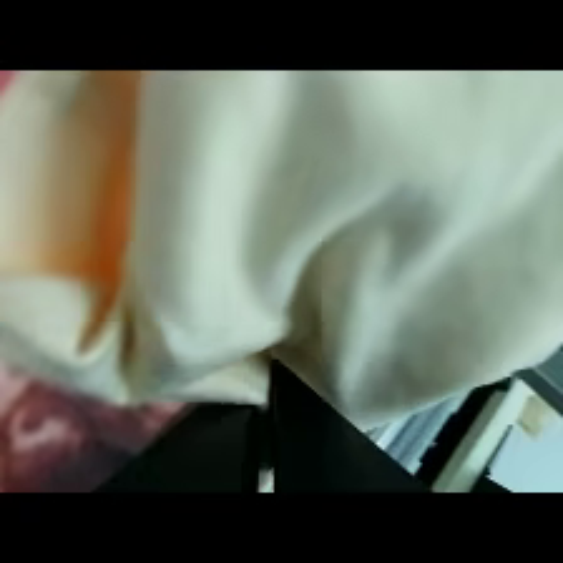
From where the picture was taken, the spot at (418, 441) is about 48.9 centimeters away.
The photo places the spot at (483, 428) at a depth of 66.6 centimeters.
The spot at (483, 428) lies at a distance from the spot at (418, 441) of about 21.5 centimeters.
